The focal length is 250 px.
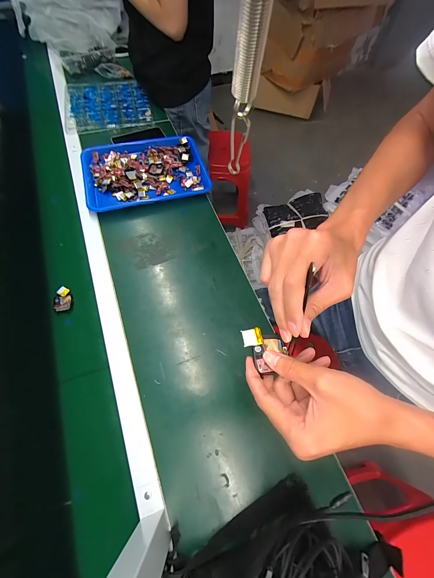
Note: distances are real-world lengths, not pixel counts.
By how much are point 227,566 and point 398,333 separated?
40.0 centimetres

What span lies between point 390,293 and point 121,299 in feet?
1.646

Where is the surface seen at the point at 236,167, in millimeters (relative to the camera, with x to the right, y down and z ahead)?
(91, -571, 1186)

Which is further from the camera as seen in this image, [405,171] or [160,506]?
[160,506]

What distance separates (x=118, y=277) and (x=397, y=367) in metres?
0.553

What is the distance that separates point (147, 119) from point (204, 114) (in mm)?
223

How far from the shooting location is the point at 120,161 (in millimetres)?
710

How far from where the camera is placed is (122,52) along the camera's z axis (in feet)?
3.293

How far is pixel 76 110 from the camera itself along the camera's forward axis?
0.834m

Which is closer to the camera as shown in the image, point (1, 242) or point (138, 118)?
point (138, 118)

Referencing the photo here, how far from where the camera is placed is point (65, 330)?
1.725 feet

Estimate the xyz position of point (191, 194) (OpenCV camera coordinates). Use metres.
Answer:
(-0.068, -0.256, 0.685)

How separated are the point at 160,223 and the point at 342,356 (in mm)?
523

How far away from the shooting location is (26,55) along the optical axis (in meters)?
1.026

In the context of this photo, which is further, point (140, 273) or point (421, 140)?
point (140, 273)

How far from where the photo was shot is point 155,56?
71.2 cm

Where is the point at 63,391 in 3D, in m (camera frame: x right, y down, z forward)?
(-0.286, 0.191, 0.474)

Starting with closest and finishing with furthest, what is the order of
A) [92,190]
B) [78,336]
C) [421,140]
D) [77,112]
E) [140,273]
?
[421,140]
[78,336]
[140,273]
[92,190]
[77,112]

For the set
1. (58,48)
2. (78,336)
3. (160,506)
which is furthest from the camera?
(58,48)

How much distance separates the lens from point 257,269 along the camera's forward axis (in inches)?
46.06

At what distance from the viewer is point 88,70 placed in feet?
3.034

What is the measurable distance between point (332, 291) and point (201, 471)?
38.4 cm

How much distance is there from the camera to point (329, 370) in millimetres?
224
